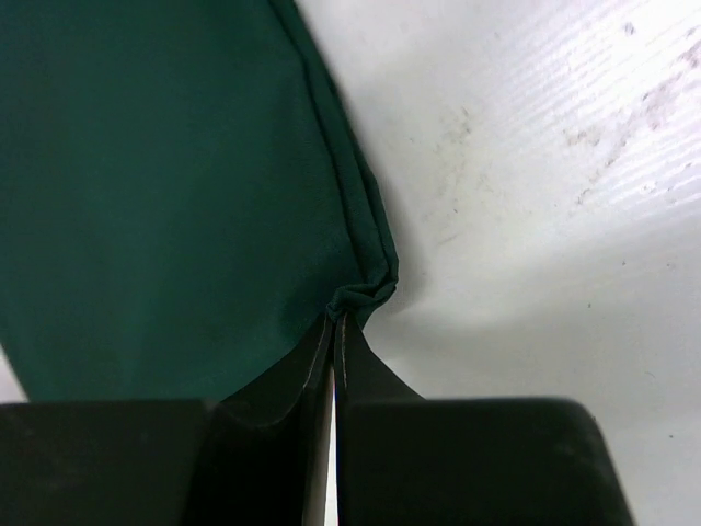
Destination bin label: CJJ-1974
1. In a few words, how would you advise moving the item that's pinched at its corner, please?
Grip firmly, lift slowly, avoid snagging.
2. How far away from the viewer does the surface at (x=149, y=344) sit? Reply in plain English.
From the lens, the surface at (x=149, y=344) is about 25.6 cm away.
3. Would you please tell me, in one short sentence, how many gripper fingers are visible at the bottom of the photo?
There are two gripper fingers visible.
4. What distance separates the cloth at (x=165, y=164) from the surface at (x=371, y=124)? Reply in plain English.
Between the cloth at (x=165, y=164) and the surface at (x=371, y=124), the distance is 11.1 cm.
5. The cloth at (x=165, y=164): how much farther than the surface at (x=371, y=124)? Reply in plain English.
The camera's distance to the cloth at (x=165, y=164) is greater than its distance to the surface at (x=371, y=124) by 4.7 cm.
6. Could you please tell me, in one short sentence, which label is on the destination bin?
The destination bin's label is CJJ-1974.
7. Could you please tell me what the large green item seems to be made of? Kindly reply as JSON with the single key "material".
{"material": "fabric"}
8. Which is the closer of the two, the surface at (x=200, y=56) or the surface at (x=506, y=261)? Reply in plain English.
Comparing the surface at (x=200, y=56) and the surface at (x=506, y=261), the smaller distance from the camera belongs to the surface at (x=506, y=261).
